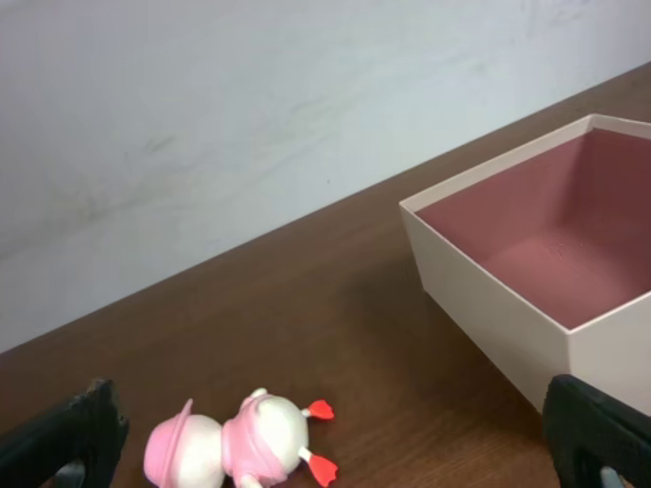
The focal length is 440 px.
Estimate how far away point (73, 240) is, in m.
0.568
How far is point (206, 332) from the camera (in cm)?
46.8
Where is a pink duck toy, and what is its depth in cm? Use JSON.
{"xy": [252, 449], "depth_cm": 26.9}
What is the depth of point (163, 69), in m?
0.521
